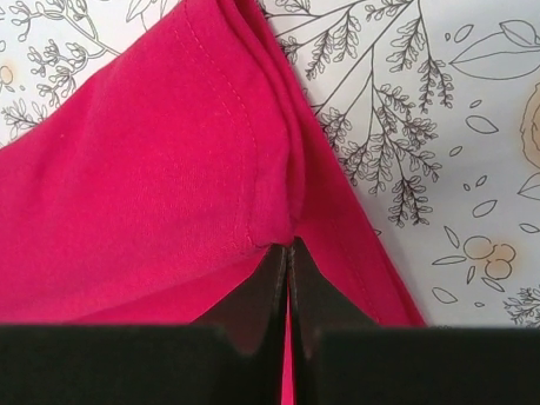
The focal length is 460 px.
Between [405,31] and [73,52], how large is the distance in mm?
146

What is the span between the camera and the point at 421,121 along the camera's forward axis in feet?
0.488

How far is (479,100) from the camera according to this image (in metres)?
0.139

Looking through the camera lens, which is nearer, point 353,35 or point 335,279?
point 353,35

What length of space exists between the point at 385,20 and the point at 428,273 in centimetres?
8.8

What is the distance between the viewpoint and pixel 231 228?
0.170 metres

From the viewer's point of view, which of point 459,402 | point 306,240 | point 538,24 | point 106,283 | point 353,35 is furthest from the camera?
point 106,283

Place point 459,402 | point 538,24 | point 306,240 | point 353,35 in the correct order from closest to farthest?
1. point 459,402
2. point 538,24
3. point 353,35
4. point 306,240

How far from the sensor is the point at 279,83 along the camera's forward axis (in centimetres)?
15.7

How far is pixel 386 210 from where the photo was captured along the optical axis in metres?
0.164

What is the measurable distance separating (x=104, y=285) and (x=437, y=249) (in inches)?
5.62

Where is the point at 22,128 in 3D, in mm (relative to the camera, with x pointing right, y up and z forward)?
(-125, 37, 237)

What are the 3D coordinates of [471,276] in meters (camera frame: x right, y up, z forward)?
(0.070, -0.025, 0.157)

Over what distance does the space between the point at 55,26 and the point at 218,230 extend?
0.122 metres

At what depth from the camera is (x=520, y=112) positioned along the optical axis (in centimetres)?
13.5

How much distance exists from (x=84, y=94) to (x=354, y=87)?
0.118 metres

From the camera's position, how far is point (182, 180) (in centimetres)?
17.5

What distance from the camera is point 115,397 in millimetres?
32

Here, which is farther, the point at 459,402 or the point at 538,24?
the point at 538,24

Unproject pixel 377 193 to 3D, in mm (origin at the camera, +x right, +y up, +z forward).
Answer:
(38, 3, 163)

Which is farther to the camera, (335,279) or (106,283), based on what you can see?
(106,283)

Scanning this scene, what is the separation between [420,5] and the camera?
13.8 cm

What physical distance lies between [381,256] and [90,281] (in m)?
0.131
